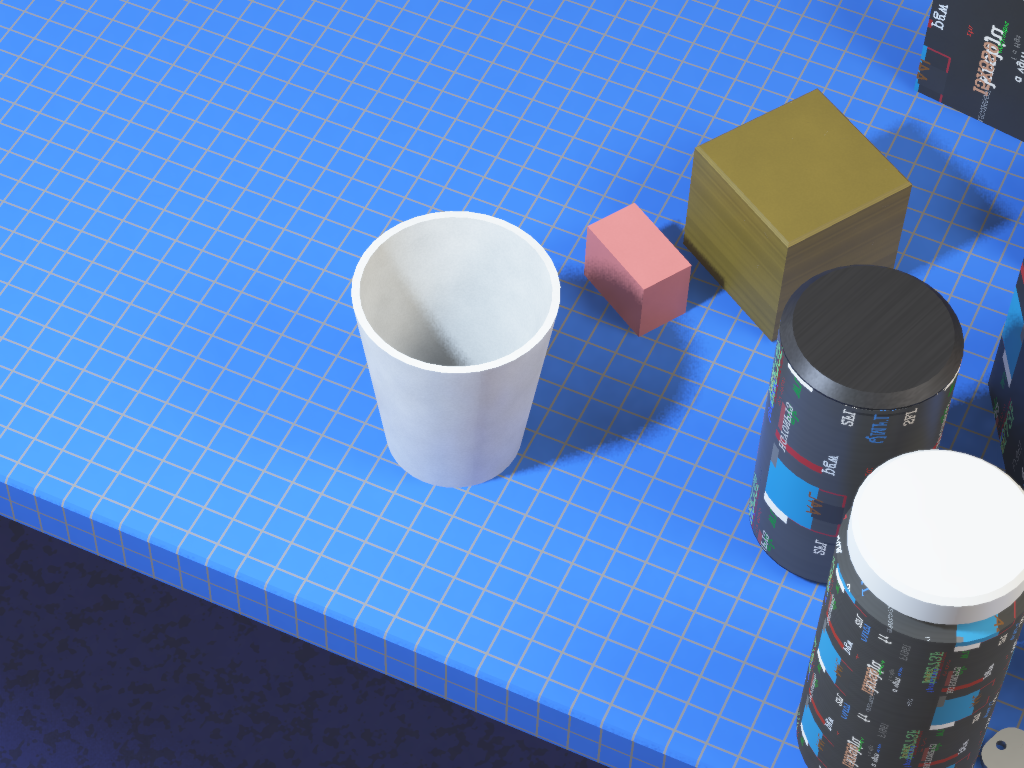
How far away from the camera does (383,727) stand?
1884mm

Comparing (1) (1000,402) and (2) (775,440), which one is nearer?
(2) (775,440)

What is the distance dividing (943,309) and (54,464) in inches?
14.00

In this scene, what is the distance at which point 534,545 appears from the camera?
1010 millimetres

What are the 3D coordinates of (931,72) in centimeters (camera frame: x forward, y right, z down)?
(114.9, 18.6, -13.8)

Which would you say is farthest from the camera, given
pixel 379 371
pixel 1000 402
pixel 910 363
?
pixel 1000 402

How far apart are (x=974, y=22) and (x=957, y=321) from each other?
0.229m

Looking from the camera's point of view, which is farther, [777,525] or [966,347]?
[966,347]

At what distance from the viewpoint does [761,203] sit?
3.401 ft

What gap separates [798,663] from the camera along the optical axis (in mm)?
981

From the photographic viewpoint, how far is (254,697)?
74.65 inches

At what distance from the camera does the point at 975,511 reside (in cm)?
84.9

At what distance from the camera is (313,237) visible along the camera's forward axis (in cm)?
110.3

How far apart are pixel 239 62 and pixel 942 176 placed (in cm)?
31.7

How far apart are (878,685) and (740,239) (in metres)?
0.246

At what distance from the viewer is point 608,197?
1121 millimetres

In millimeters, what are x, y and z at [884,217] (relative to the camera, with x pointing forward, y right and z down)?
(1053, 152, -68)
